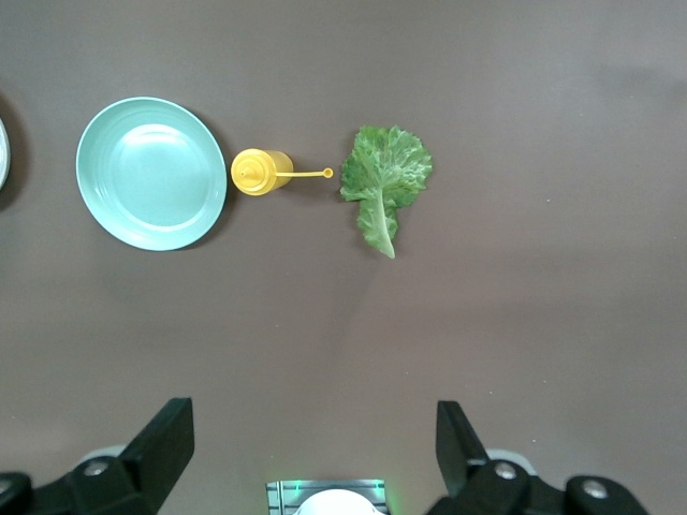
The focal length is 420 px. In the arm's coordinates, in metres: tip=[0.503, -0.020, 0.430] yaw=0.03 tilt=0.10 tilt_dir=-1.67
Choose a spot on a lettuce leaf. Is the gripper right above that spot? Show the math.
Lettuce leaf: pixel (385, 173)
Spot straight below the gripper: (339, 236)
Gap right in the picture ≈ 0.063 m
Gap up in the picture ≈ 0.087 m
Picture right, in the arm's axes = (cos(yaw), sin(yaw)) = (cos(0.03), sin(0.03)) = (1.000, 0.030)
Picture up, in the arm's axes = (-sin(yaw), cos(yaw)) = (-0.030, 1.000)
Move = gap right × picture right + gap up × picture up = 0.063 × (1.000, 0.030) + 0.087 × (-0.030, 1.000) = (0.060, 0.089) m
Goal = tip + move = (0.503, -0.020) + (0.060, 0.089) = (0.563, 0.069) m
Distance to move = √(0.060² + 0.089²) = 0.107 m
Lined up (within 0.02 m)? 0.107 ≥ 0.02, so no
